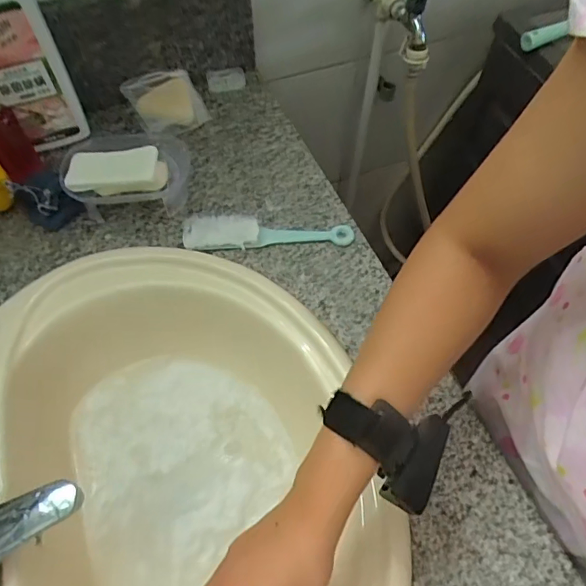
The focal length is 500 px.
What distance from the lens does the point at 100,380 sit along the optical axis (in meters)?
0.592

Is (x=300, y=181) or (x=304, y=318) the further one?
(x=300, y=181)

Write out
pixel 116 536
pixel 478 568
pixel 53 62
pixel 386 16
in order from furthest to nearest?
pixel 386 16
pixel 53 62
pixel 116 536
pixel 478 568

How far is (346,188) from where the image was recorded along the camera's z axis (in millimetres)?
1151

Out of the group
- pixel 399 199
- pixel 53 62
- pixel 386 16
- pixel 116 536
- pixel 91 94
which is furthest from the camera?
pixel 399 199

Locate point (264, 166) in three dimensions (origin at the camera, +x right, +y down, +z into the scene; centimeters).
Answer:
(-3.8, -16.9, 66.2)

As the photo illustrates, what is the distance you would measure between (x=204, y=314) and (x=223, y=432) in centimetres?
14.1

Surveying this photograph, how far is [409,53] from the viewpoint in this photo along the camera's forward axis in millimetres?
742

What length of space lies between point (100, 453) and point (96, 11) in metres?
0.514

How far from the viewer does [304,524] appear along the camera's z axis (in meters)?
0.338

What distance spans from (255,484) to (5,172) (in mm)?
465

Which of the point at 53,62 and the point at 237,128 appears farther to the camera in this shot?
the point at 237,128

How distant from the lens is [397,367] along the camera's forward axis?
1.140 feet

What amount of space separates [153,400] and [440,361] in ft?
1.213

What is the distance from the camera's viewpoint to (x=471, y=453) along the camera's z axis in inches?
19.44

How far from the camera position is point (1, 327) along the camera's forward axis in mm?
540

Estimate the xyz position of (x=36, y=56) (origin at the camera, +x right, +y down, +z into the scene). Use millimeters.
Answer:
(-296, -272, 573)

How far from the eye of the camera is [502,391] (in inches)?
19.81

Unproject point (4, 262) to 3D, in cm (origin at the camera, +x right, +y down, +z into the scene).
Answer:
(-34.2, -3.6, 58.9)

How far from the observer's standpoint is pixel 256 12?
764mm

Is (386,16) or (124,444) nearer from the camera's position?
(124,444)

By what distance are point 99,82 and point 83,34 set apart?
0.063 m

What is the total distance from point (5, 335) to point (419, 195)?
1.005 metres
